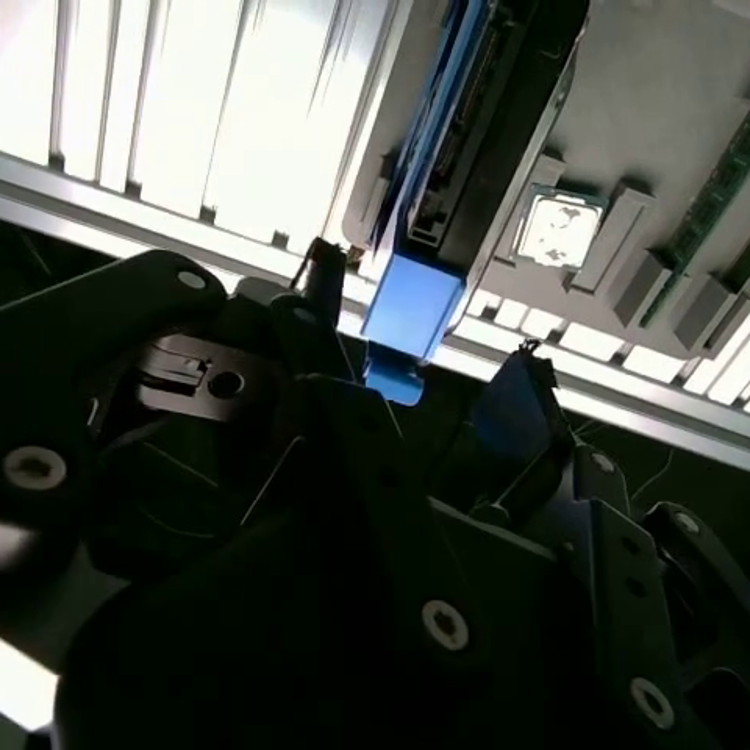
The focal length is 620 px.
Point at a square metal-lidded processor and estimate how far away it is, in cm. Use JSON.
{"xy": [553, 230], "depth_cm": 29.1}
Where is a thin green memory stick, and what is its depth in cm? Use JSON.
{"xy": [744, 172], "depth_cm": 26.3}
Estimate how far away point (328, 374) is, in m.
0.104
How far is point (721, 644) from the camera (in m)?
0.093
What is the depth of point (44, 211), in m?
0.320
